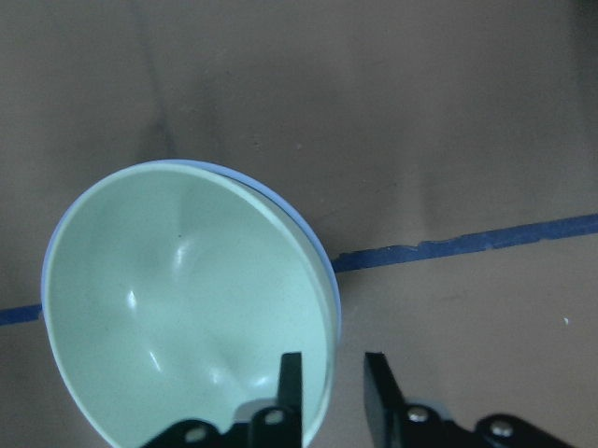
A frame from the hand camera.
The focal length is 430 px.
Tell me how far into the scene the spot at pixel (416, 105) sits, measured from the camera.

0.213m

depth from camera for the spot at pixel (16, 106)

0.234m

How far off is the spot at pixel (355, 342) from whoever took this picture?

0.243m

Length of the straight line joining the spot at pixel (463, 101) and the spot at pixel (167, 170)?

0.143m

Which is nearer in depth, the spot at pixel (463, 101) or the spot at pixel (167, 170)?

the spot at pixel (167, 170)

What's the depth of the spot at pixel (192, 187) in this frame?

0.196m

Estimate depth: the spot at pixel (31, 24).

0.223m

Give the 3D distance separating the spot at pixel (16, 106) and the spot at pixel (355, 342).

0.227m

